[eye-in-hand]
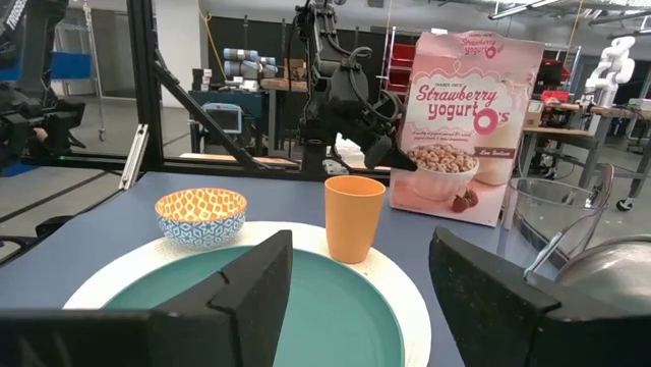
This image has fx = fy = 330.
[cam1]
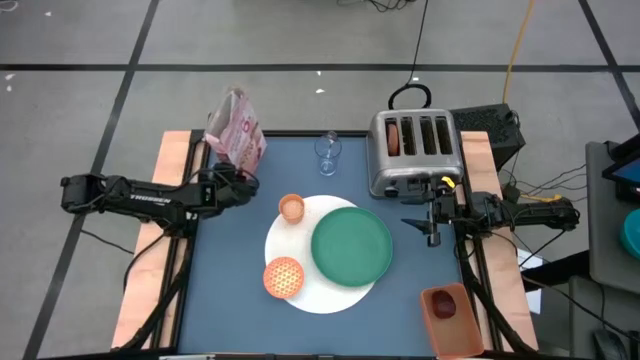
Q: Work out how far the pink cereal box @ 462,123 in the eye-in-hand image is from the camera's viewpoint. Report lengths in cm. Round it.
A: 58cm
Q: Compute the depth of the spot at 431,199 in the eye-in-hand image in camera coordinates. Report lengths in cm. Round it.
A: 62cm
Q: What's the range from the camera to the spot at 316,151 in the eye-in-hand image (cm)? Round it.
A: 73cm
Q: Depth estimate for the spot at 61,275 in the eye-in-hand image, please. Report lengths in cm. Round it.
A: 36cm
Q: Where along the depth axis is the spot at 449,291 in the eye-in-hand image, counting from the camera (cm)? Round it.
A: 9cm
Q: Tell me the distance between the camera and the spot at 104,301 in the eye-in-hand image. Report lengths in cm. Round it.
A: 32cm
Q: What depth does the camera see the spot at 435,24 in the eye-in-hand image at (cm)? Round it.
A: 501cm
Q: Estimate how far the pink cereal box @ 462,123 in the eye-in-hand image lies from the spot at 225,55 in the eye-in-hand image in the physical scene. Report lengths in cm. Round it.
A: 300cm
